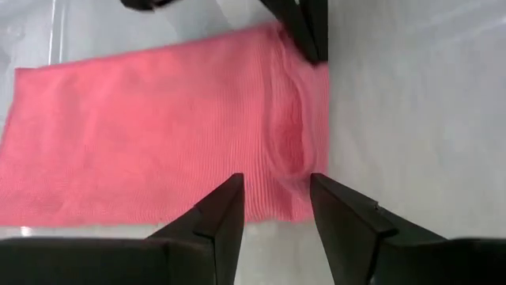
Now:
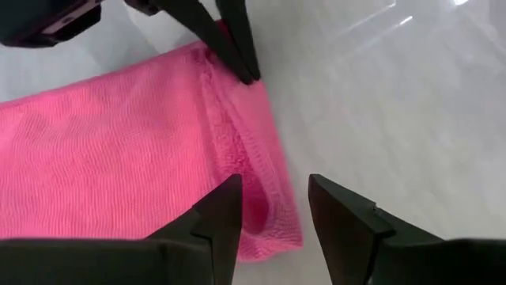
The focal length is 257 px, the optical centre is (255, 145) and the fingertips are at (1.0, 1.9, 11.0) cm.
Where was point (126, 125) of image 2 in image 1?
[201, 88]
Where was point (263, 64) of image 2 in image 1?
[332, 47]
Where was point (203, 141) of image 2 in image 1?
[264, 109]
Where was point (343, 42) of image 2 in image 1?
[416, 38]
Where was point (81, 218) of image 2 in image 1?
[158, 158]
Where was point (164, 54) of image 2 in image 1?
[242, 30]
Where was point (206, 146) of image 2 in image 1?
[266, 113]
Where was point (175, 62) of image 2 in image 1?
[251, 38]
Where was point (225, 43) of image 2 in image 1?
[298, 26]
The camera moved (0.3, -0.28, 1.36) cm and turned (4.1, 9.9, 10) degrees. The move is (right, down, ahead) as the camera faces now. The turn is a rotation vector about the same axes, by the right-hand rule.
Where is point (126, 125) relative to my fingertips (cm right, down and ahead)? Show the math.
Match in image 1: (201, 88)
Lens distortion: small, but the shift is too small to rely on once the turn is undone
Estimated depth: about 16.1 cm
Right of the camera = (x - centre x) * depth / focal length = (126 - 255) * 16.1 / 257 = -8.1 cm
Down from the camera = (y - centre y) * depth / focal length = (125 - 145) * 16.1 / 257 = -1.3 cm
From the fingertips = (right, down, depth) - fingertips = (-8.1, -1.3, 16.1) - (1.0, 1.9, 11.0) = (-9.1, -3.2, 5.1) cm
Is that point where the fingertips would close? no
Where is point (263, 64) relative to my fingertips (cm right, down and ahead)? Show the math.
Match in image 1: (332, 47)
Lens distortion: small
Without the rotation = (332, 47) rotated by (-4.1, -9.9, -10) degrees = (269, 63)
Shift in x = 269 - 263 = 6 px, too small to triangulate
Estimated depth: about 16.4 cm
Right of the camera = (x - centre x) * depth / focal length = (263 - 255) * 16.4 / 257 = 0.5 cm
Down from the camera = (y - centre y) * depth / focal length = (64 - 145) * 16.4 / 257 = -5.2 cm
From the fingertips = (right, down, depth) - fingertips = (0.5, -5.2, 16.4) - (1.0, 1.9, 11.0) = (-0.5, -7.1, 5.4) cm
Is that point where the fingertips would close? no
